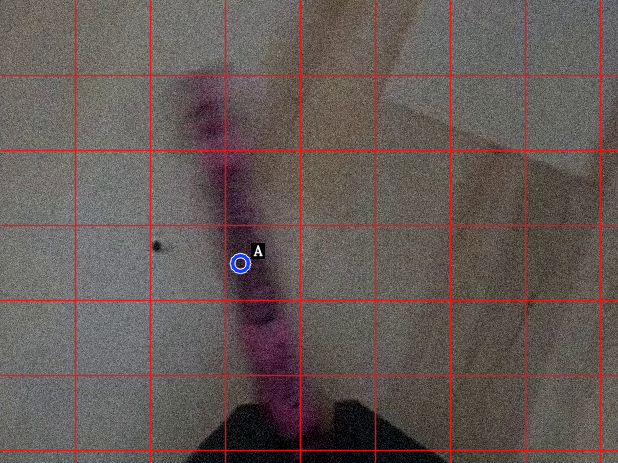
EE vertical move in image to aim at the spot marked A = up
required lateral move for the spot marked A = left
